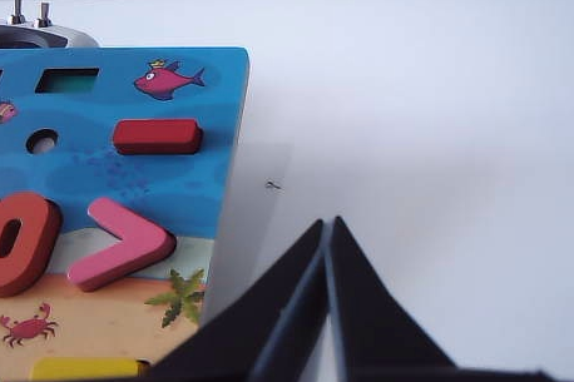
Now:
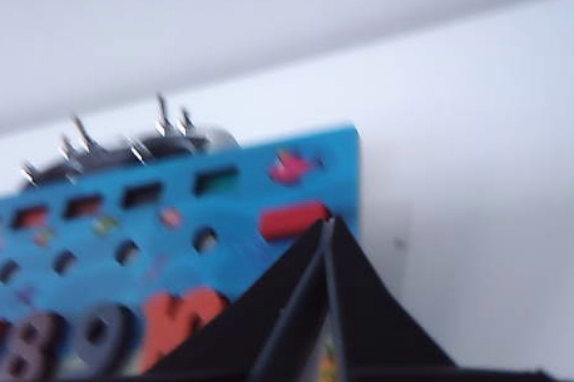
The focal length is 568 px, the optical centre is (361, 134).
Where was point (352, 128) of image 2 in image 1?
[243, 49]
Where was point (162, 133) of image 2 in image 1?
[9, 23]
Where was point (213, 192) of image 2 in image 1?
[61, 91]
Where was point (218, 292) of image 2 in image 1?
[48, 199]
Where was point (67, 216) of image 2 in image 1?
out of view
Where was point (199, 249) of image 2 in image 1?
[32, 151]
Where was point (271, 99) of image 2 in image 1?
[150, 22]
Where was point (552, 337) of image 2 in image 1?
[411, 292]
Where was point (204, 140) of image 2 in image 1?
[61, 38]
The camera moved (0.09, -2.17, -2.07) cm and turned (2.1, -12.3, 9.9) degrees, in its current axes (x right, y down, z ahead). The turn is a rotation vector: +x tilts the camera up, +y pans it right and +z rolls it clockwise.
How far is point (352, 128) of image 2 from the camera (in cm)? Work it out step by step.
Match in image 1: (243, 49)
Lens distortion: small
Without the rotation = (243, 49) rotated by (-2.1, 12.3, -9.9) degrees = (356, 82)
Parallax in y = 82 - 128 = -46 px
Pixels from centre = 82 - 134 = -52 px
Depth = (focal length × move down - pixels from centre × move ahead) / parallax = (568 × (-2.17) - (-52) × (-2.07)) / (-46) = (-1232.56 - 107.64) / (-46) = -1340.2 / (-46) = 29.1 cm
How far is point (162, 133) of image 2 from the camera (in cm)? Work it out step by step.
Match in image 1: (9, 23)
Lens distortion: small
Without the rotation = (9, 23) rotated by (-2.1, 12.3, -9.9) degrees = (150, 100)
Parallax in y = 100 - 133 = -33 px
Pixels from centre = 100 - 134 = -34 px
Depth = (focal length × move down - pixels from centre × move ahead) / parallax = (568 × (-2.17) - (-34) × (-2.07)) / (-33) = (-1232.56 - 70.38) / (-33) = -1302.94 / (-33) = 39.5 cm
